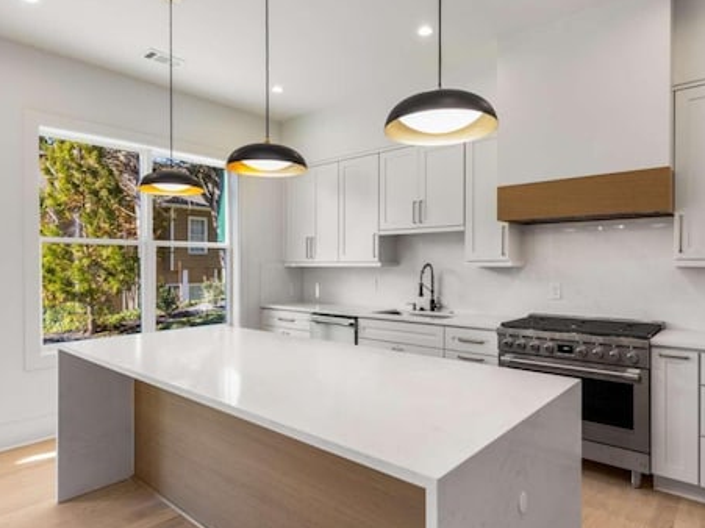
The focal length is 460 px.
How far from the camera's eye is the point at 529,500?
1249 millimetres

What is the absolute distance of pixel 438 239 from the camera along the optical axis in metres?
4.14

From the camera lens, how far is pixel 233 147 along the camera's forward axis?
474 cm

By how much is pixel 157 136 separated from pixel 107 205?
747mm

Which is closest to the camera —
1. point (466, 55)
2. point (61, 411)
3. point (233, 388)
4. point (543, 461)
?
point (543, 461)

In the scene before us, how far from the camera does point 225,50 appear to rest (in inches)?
135

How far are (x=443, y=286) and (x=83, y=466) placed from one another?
294 centimetres

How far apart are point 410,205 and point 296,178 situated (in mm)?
1619

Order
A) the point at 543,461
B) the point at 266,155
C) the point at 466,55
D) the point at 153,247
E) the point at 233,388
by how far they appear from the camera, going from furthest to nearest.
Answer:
the point at 153,247, the point at 466,55, the point at 266,155, the point at 233,388, the point at 543,461

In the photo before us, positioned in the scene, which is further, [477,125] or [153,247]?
[153,247]

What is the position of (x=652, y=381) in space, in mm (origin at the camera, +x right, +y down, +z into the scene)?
(1702, 669, 2549)

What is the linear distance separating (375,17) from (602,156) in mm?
1694

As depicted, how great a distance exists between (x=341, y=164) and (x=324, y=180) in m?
0.29

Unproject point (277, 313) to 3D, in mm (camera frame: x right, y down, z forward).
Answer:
(-781, 516, 4776)

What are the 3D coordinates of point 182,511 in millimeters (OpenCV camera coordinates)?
(-902, 1315, 2424)

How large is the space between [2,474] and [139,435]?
99cm

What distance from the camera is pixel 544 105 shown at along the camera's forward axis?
3.02 metres

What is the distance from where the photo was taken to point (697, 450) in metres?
2.42

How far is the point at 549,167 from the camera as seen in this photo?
301cm

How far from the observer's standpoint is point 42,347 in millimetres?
3522

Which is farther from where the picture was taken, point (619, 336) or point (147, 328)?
point (147, 328)

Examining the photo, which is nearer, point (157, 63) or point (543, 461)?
point (543, 461)

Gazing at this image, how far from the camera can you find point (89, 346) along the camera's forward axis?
7.82 ft
